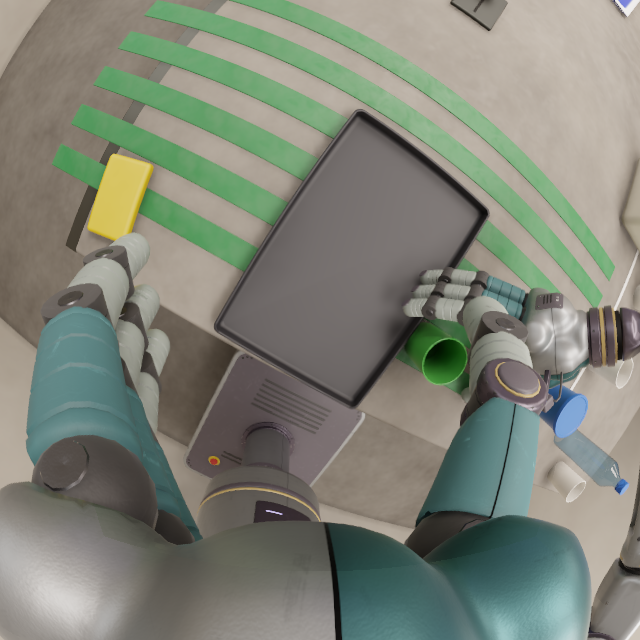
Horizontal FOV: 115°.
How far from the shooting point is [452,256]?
504 millimetres

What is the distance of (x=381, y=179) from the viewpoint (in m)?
0.466

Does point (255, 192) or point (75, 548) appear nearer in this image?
point (75, 548)

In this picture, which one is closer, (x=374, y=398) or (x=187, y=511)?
(x=187, y=511)

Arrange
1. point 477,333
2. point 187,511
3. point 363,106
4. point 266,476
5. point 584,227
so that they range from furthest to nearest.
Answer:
point 266,476 > point 584,227 > point 363,106 > point 477,333 > point 187,511

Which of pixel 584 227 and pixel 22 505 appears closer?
pixel 22 505

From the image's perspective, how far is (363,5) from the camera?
0.377 m

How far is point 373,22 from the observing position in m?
0.389

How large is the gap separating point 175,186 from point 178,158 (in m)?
0.047

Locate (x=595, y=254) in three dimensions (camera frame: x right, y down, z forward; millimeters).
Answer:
(624, -148, 525)

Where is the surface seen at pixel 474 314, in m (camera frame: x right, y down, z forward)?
(0.099, -0.004, 0.189)

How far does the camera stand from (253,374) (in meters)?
1.076

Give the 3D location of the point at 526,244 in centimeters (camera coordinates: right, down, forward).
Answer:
(39.5, -14.4, 51.2)

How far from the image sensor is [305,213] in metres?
0.473

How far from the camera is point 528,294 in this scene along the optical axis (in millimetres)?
401

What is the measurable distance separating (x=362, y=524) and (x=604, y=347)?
1739 millimetres

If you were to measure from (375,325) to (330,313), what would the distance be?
0.258 feet

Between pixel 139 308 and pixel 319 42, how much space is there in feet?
1.731

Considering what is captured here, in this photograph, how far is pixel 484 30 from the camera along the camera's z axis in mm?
392

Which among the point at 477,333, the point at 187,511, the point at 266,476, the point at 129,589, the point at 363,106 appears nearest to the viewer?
the point at 129,589

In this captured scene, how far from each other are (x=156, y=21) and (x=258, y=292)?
1.587m

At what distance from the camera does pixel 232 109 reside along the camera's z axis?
42.3 cm

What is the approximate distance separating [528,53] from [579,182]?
304 mm
